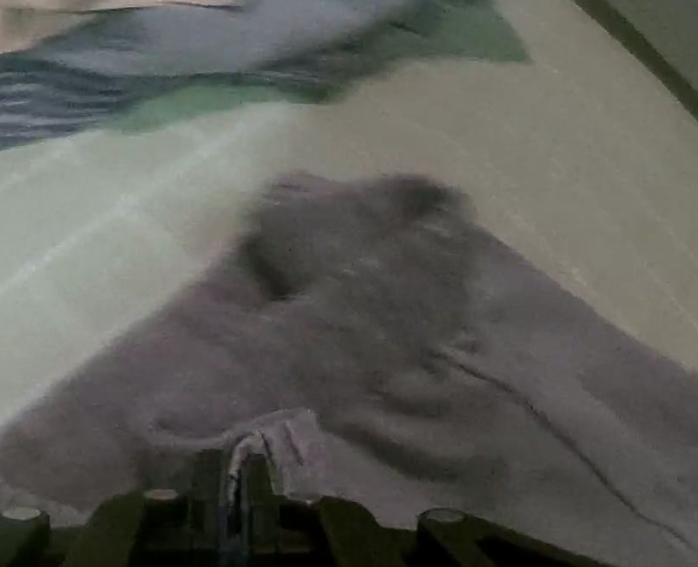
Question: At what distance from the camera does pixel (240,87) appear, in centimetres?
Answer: Its depth is about 27.9 cm.

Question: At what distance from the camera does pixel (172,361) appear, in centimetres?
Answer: Its depth is about 20.3 cm.

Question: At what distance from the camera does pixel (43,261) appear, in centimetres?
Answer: Its depth is about 20.6 cm.

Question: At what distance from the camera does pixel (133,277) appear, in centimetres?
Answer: Its depth is about 21.5 cm.

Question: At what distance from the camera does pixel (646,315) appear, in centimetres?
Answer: Its depth is about 29.9 cm.

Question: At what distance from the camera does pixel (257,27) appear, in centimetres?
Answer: Its depth is about 25.6 cm.

